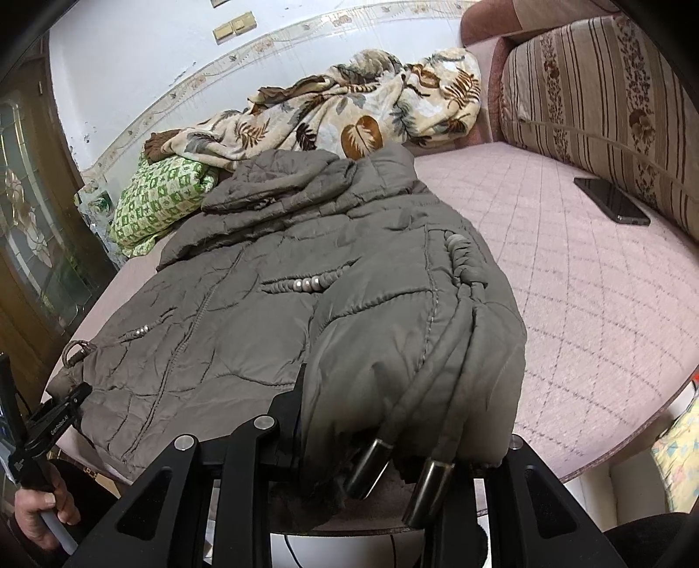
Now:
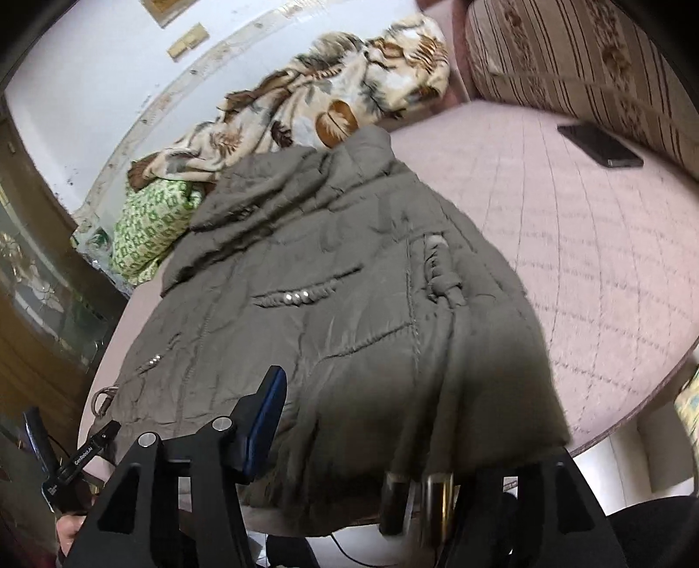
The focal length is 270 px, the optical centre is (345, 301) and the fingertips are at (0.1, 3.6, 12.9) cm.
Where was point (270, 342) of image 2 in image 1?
[277, 325]
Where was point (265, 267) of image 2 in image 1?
[276, 257]
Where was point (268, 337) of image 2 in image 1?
[275, 320]
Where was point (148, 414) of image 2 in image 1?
[126, 384]
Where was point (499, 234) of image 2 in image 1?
[513, 265]
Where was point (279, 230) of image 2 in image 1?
[294, 226]
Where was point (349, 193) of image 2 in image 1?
[370, 203]
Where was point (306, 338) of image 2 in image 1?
[314, 320]
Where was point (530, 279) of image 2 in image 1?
[540, 309]
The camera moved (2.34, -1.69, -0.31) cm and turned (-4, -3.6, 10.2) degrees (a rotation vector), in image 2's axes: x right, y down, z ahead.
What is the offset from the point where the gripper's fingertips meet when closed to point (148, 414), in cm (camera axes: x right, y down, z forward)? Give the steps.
Match in image 1: (126, 384)
Lens distortion: too large to triangulate
Estimated depth ~ 22.0 cm
Right of the camera ~ -21.9 cm
Down from the camera ~ 12.6 cm
From the fingertips = (right, down, depth) - fingertips = (-21.9, 12.6, 22.0) - (0.1, 3.6, 12.9) = (-22.0, 9.0, 9.1) cm
Between the fingers? no
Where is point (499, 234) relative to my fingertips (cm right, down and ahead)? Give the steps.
Match in image 1: (513, 265)
Lens distortion: too large to triangulate
Estimated depth ~ 19.4 cm
Right of the camera ~ 12.9 cm
Down from the camera ~ -5.6 cm
From the fingertips = (right, down, depth) - fingertips = (12.9, -5.6, 19.4) - (0.1, 3.6, 12.9) = (12.8, -9.2, 6.5) cm
Between the fingers? no
